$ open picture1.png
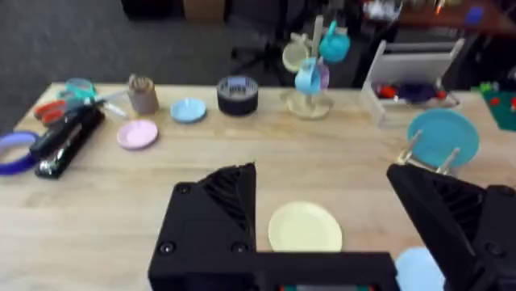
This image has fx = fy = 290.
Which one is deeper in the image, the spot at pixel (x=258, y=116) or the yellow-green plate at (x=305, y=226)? spot at pixel (x=258, y=116)
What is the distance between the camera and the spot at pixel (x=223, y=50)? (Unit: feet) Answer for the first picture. 8.9
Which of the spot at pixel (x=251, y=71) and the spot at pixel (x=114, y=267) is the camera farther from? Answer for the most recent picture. spot at pixel (x=251, y=71)
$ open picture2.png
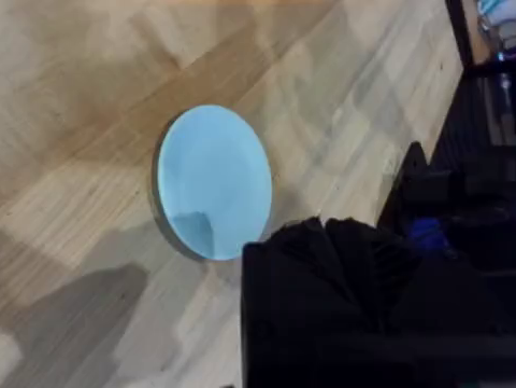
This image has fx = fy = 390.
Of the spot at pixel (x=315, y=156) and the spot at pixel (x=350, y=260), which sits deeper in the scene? spot at pixel (x=315, y=156)
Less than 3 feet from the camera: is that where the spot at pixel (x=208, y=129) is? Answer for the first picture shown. Yes.
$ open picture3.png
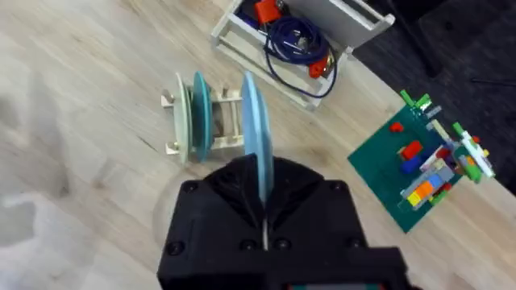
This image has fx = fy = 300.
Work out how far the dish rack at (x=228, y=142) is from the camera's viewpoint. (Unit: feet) 1.4
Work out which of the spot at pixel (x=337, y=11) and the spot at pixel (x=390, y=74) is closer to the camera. spot at pixel (x=337, y=11)
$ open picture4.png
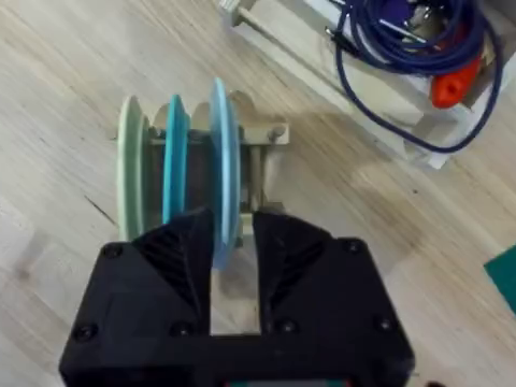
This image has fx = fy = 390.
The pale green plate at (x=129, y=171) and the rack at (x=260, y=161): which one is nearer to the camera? pale green plate
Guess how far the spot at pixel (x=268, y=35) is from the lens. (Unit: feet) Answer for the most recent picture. 0.9
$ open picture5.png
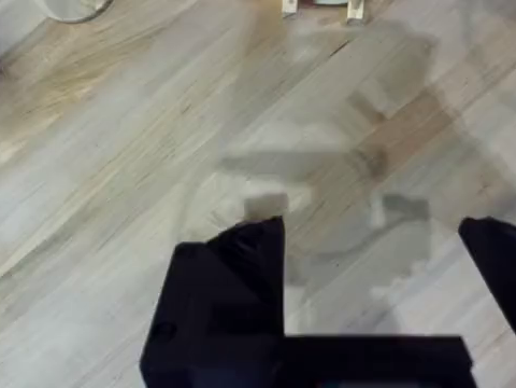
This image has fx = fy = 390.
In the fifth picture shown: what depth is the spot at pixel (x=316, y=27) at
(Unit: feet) 1.4
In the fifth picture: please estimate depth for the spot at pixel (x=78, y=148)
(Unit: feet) 1.4
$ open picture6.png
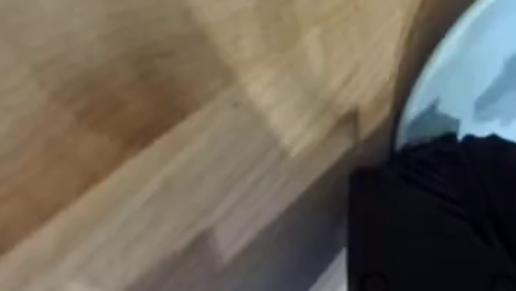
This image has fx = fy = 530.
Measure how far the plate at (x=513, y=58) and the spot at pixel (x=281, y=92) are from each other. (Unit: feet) 0.4
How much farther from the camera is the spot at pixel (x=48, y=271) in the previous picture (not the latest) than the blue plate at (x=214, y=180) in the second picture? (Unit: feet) 0.5
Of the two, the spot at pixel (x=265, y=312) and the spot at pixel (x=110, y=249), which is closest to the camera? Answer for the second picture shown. spot at pixel (x=265, y=312)
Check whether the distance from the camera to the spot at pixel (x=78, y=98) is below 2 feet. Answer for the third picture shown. Yes.
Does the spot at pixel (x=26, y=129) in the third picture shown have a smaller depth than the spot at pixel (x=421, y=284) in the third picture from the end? No.
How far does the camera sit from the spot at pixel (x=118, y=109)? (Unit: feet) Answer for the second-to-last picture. 1.4
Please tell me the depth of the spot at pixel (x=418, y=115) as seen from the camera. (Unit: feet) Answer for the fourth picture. 1.0
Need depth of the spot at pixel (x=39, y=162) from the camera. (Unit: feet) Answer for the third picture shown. 1.3
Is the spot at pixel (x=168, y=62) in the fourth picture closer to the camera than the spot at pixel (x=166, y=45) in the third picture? Yes.
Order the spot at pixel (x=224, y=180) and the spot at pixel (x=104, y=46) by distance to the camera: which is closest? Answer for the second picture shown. spot at pixel (x=104, y=46)
